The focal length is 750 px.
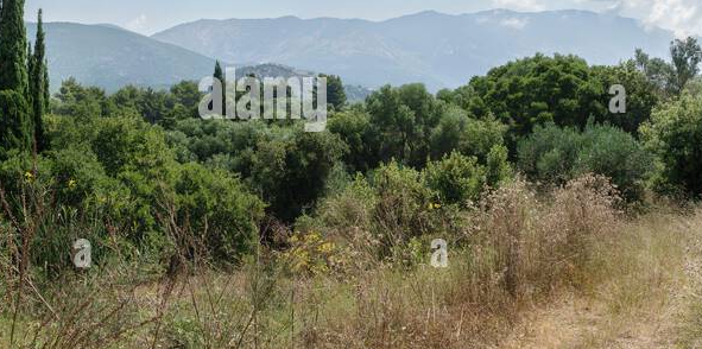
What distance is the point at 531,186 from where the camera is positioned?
1183 centimetres

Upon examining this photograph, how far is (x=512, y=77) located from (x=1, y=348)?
110 feet

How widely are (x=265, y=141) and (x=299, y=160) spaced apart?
270cm

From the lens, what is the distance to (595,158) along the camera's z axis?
18.9 m

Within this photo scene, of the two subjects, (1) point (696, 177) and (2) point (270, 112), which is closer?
(1) point (696, 177)

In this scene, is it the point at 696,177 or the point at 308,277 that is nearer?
the point at 308,277

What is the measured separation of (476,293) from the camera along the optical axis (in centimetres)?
740

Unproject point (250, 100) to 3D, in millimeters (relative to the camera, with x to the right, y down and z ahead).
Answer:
(-5392, -3931, 38920)

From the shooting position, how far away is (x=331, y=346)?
19.0 feet

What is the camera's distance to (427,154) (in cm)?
3095

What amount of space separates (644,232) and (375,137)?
21.8 m

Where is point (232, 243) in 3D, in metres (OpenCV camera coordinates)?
(-2.94, 1.69, 18.09)

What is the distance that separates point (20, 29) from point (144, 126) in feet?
14.1

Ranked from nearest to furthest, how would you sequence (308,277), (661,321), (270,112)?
(661,321) < (308,277) < (270,112)

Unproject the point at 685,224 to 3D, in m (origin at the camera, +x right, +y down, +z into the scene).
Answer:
(4.64, 0.70, 11.15)

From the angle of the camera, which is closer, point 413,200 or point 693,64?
point 413,200

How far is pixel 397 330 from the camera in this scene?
617 cm

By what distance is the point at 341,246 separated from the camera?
861cm

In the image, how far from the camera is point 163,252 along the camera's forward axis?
11.0 metres

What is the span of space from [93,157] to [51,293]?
12.3 meters

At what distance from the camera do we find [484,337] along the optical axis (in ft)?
22.6

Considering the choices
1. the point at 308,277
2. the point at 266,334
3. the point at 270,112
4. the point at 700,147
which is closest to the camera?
the point at 266,334

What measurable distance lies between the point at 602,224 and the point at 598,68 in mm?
28917
